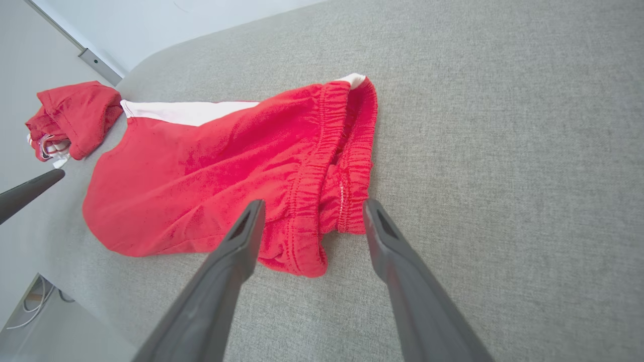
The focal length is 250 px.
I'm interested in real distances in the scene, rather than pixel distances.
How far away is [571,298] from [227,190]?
0.648ft

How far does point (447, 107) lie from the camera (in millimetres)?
168

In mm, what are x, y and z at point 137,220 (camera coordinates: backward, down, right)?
(-208, 35, -157)

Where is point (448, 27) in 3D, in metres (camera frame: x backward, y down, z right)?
(-0.209, -0.132, 0.110)

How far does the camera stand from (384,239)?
3.27 inches

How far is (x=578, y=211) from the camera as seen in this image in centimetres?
11.7

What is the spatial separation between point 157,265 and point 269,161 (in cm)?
14.0

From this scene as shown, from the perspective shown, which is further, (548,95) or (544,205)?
(548,95)

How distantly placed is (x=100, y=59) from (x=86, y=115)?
0.69 metres

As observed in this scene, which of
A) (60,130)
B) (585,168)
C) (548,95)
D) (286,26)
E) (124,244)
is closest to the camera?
(585,168)

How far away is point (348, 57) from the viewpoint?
0.760ft

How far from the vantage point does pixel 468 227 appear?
0.435 feet

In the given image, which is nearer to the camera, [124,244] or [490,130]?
[490,130]

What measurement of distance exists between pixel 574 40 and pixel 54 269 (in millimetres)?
555

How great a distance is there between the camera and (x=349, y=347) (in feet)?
0.43

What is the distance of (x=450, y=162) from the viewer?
0.492ft

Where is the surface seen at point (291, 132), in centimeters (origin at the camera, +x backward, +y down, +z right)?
(-17.6, -3.4, -2.1)

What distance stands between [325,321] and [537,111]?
0.18m

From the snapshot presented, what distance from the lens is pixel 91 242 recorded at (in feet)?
0.87

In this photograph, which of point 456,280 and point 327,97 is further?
point 327,97

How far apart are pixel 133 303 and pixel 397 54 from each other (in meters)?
0.32

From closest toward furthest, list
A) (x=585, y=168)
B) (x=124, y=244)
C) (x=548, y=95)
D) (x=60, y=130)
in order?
(x=585, y=168)
(x=548, y=95)
(x=124, y=244)
(x=60, y=130)

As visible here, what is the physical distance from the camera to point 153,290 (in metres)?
0.21
